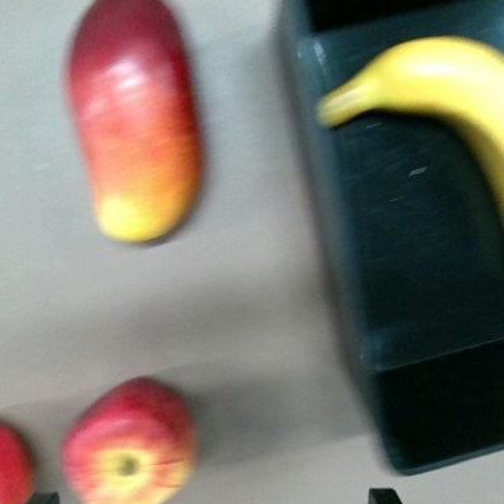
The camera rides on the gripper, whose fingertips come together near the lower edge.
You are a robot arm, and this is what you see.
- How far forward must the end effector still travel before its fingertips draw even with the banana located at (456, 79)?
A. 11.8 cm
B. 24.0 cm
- A
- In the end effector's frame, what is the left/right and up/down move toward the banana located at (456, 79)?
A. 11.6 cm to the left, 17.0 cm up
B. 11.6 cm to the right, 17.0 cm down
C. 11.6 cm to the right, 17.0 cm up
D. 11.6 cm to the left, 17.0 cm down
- C
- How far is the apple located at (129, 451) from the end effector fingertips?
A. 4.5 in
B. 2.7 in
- A
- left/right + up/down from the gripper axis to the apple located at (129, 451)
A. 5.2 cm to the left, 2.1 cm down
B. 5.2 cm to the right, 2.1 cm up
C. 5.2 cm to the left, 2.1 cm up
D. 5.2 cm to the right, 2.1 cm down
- A
